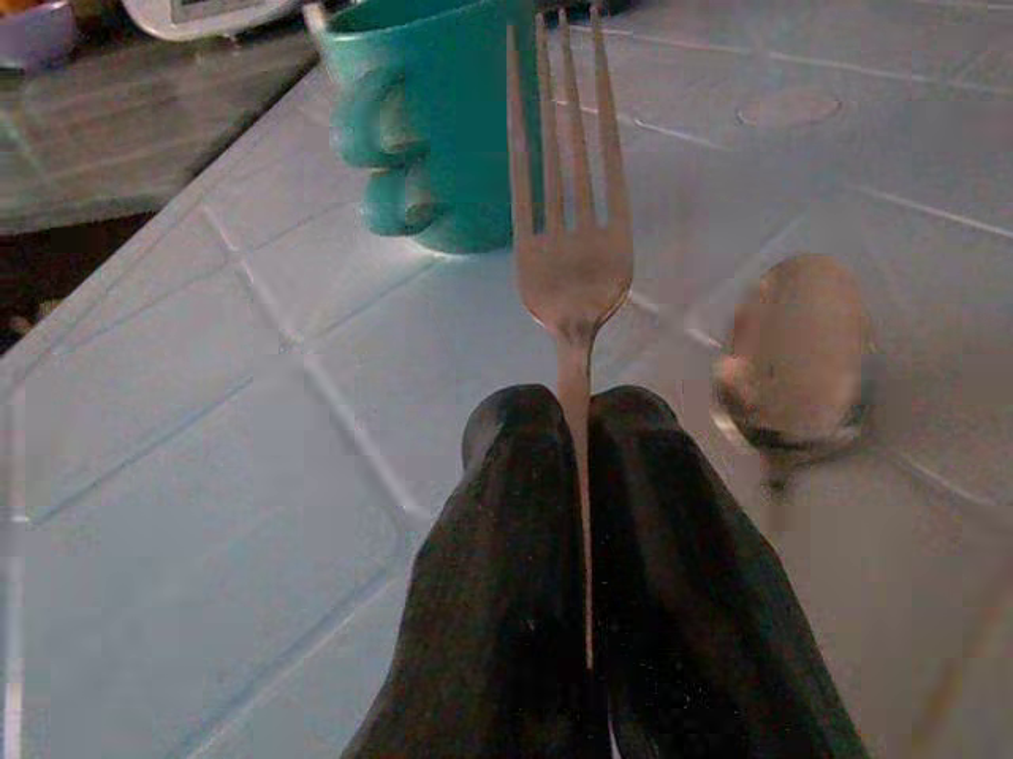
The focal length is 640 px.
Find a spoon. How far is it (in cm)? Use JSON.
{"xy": [790, 358], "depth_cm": 16.2}
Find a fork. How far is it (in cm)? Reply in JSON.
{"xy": [567, 239], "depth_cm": 12.4}
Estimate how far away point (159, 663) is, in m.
0.15
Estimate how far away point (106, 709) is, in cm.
14.5
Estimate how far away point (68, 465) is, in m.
0.21
